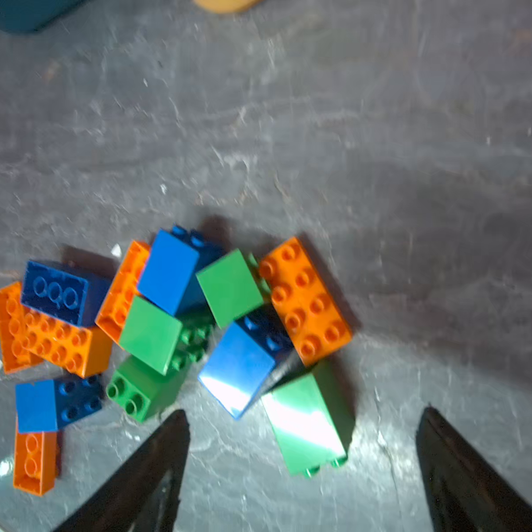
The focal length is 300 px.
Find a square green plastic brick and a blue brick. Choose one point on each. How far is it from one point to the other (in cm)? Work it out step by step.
Square green plastic brick: pixel (308, 411), depth ≈ 14.5 cm
Blue brick: pixel (65, 292), depth ≈ 21.1 cm
Gap across the image ≈ 17.5 cm
Depth gap = 21.1 - 14.5 = 6.6 cm
Total distance = sqrt(gap across the image^2 + depth gap^2) = sqrt(17.5^2 + 6.6^2) = 18.7 cm
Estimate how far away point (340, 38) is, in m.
0.18
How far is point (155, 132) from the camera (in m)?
0.22
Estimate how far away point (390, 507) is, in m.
0.16
